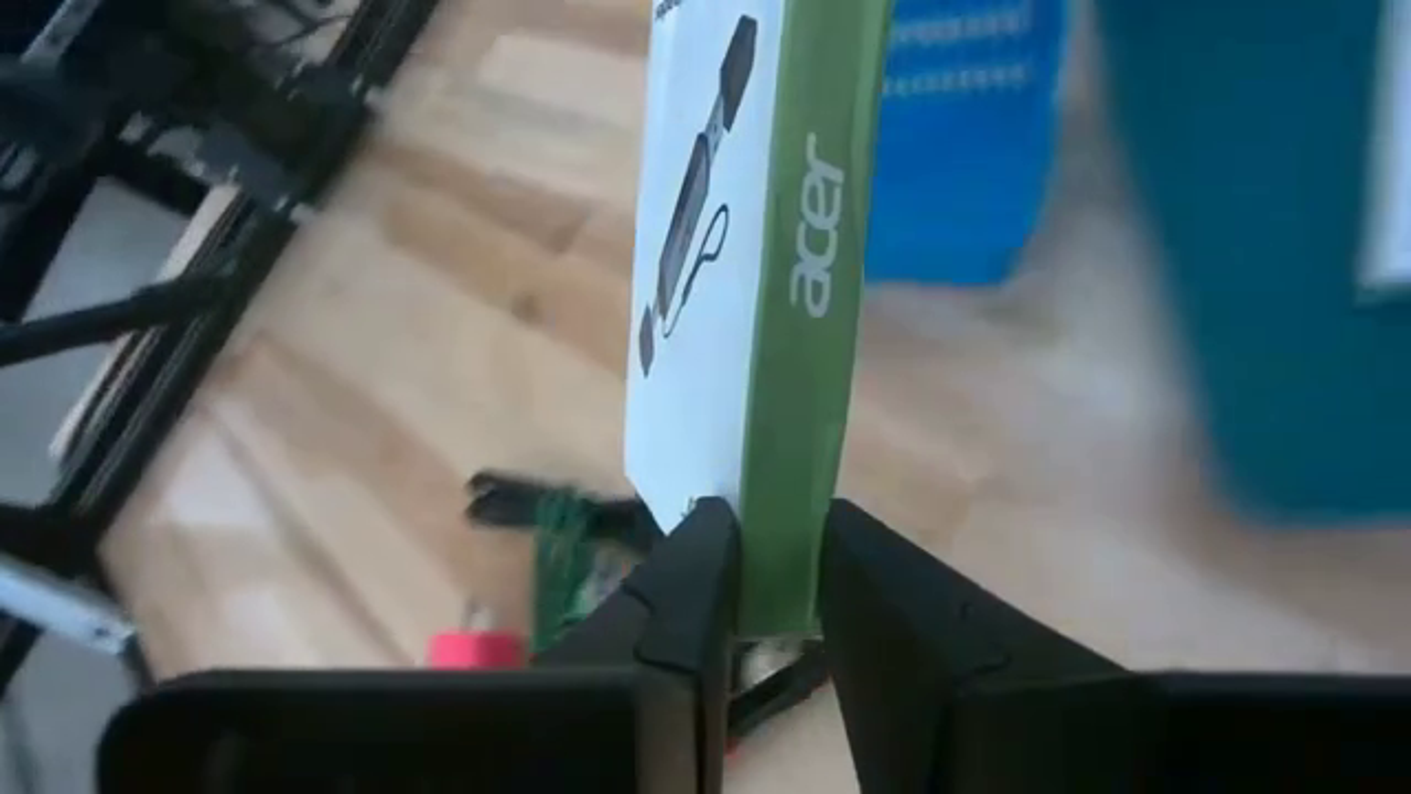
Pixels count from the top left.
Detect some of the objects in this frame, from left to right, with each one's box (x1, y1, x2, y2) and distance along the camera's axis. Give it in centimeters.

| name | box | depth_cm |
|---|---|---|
| black metal frame | [0, 0, 437, 697] | 56.6 |
| blue plastic object | [866, 0, 1067, 285] | 31.2 |
| teal container | [1098, 0, 1411, 523] | 25.8 |

